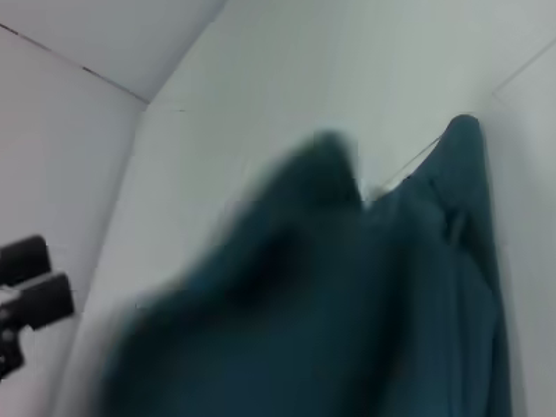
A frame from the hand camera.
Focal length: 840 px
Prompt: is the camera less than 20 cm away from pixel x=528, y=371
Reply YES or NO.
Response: NO.

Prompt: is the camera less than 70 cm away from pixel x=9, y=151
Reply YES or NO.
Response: NO.

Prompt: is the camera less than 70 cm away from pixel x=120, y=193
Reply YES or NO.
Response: NO.

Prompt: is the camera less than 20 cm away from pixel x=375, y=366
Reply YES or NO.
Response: NO.

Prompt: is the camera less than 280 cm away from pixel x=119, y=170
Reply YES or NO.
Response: YES.

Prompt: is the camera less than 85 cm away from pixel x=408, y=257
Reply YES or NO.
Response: YES.

